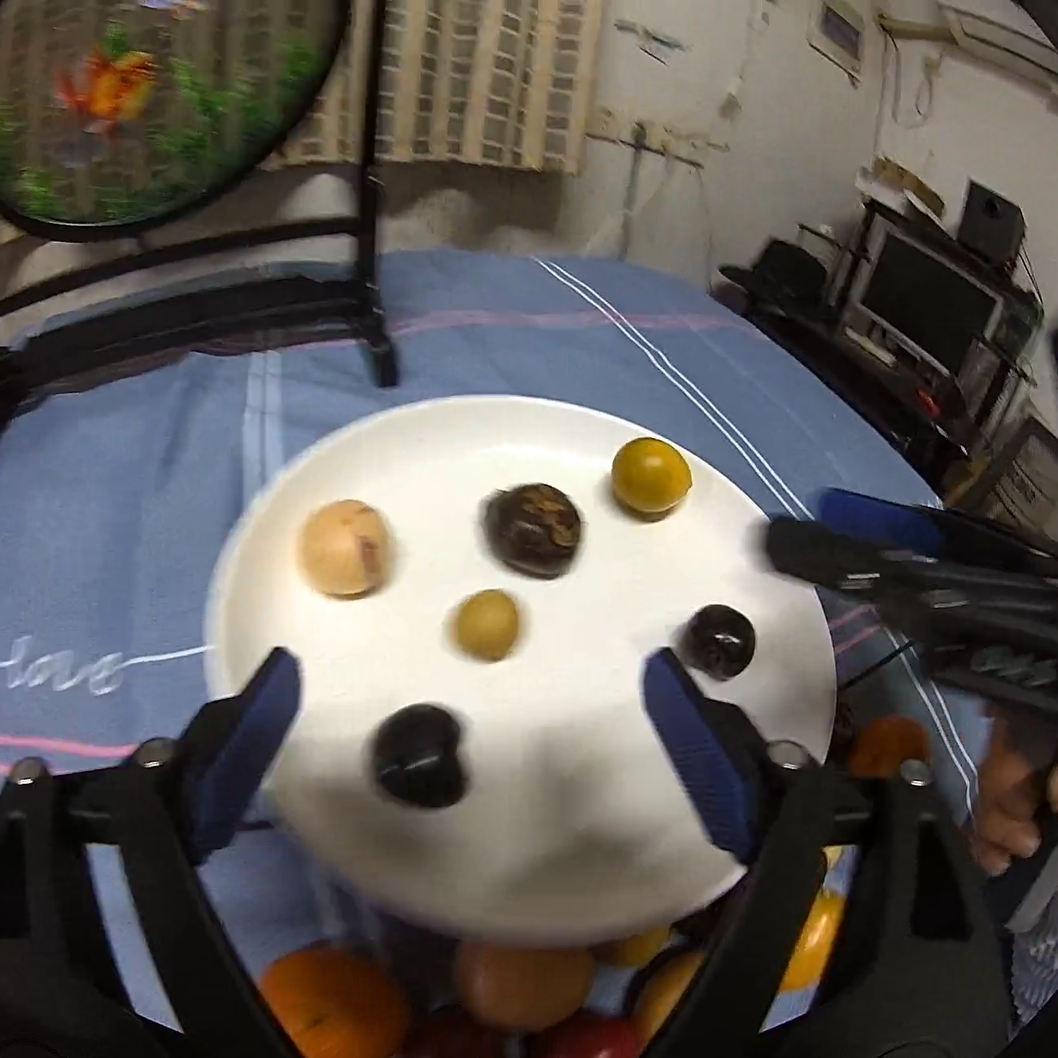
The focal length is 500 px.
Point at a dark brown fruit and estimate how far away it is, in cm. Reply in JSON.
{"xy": [531, 523], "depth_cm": 21.0}
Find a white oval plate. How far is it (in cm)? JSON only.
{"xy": [575, 839], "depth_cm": 14.1}
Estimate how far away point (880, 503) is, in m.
0.149
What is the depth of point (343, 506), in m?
0.198
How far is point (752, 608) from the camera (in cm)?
21.0
